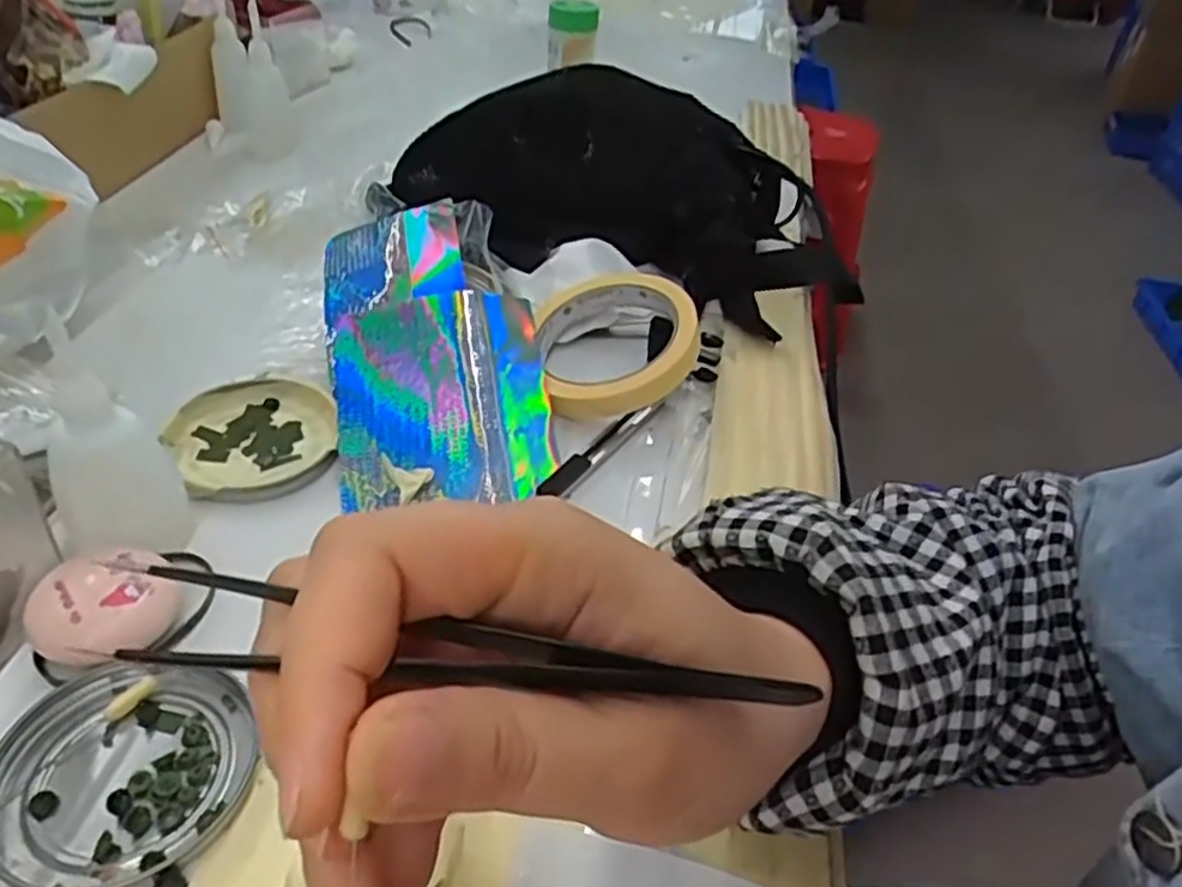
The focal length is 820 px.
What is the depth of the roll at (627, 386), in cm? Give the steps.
Edges: (536, 337), (700, 337)
Real size ≈ 9.0 cm
Size in the image = 700 - 536 = 164 px
Depth = focal length * real size / size in the image = 820 * 9.0 / 164 = 45.0 cm
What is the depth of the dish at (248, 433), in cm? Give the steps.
Edges: (160, 439), (337, 439)
Real size ≈ 8.4 cm
Size in the image = 337 - 160 = 177 px
Depth = focal length * real size / size in the image = 820 * 8.4 / 177 = 38.9 cm
